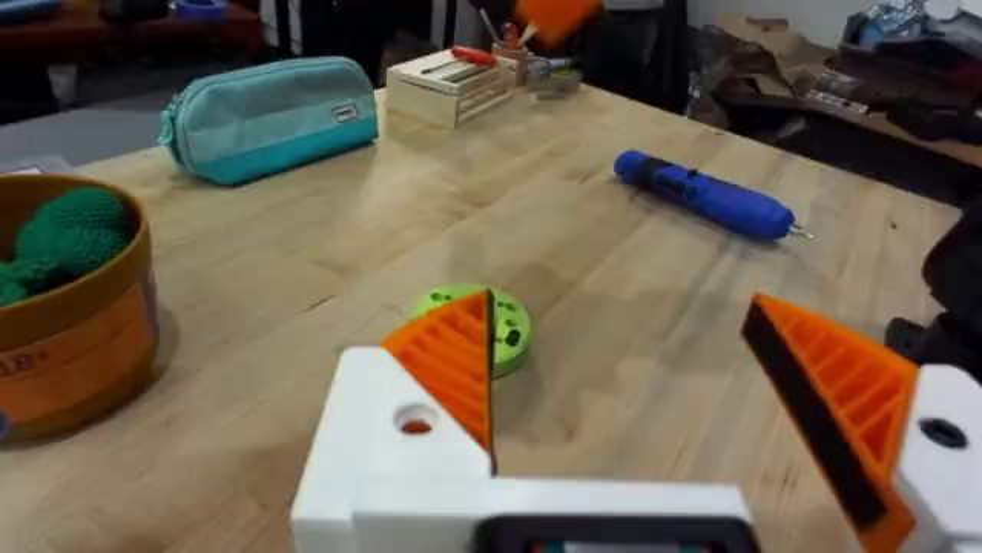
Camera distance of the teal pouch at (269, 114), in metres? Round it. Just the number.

0.55

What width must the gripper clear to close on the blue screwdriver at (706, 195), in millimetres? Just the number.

45

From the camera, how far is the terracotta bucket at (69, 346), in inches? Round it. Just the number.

10

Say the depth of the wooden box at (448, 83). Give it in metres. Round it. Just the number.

0.74

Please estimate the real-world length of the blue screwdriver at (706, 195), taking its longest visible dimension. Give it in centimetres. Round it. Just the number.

21

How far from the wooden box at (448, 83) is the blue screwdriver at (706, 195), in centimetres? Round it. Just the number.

36

